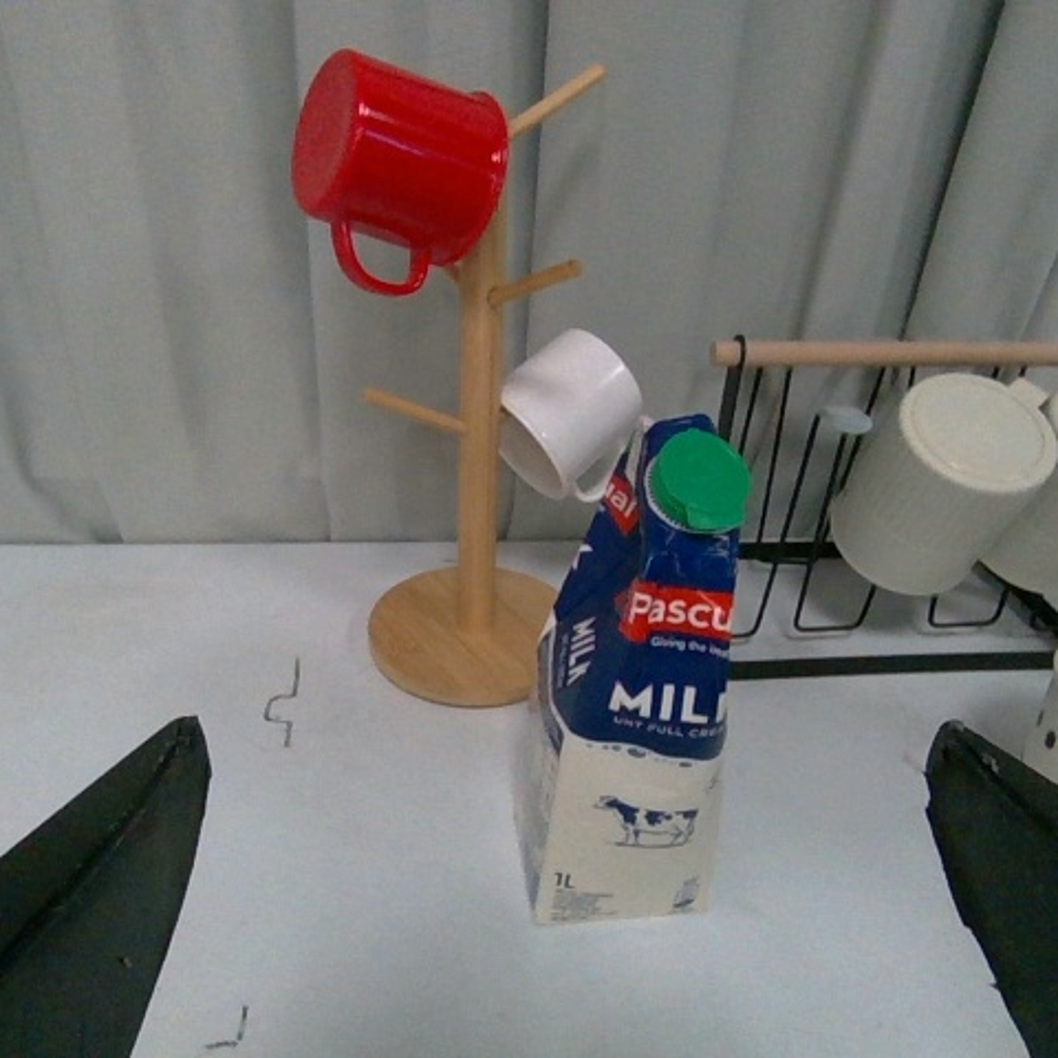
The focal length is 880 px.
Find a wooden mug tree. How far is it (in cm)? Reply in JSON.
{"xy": [455, 633], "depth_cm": 51.9}
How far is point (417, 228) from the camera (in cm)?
36.7
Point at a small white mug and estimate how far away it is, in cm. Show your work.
Pixel: (571, 402)
Endpoints: (530, 484), (602, 343)
Size in the image = sqrt((602 - 530)^2 + (484 - 343)^2) = 158 px
True size: about 8.9 cm
Distance from the camera = focal length * true size / size in the image = 880 * 8.9 / 158 = 49.6 cm
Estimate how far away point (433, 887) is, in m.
0.388
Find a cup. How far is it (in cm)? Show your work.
Pixel: (400, 155)
Endpoints: (358, 284), (424, 79)
Size in the image = sqrt((424 - 358)^2 + (284 - 79)^2) = 215 px
True size: about 8.4 cm
Distance from the camera = focal length * true size / size in the image = 880 * 8.4 / 215 = 34.4 cm
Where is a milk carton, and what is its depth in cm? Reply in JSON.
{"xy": [627, 732], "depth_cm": 29.7}
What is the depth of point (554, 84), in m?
0.439
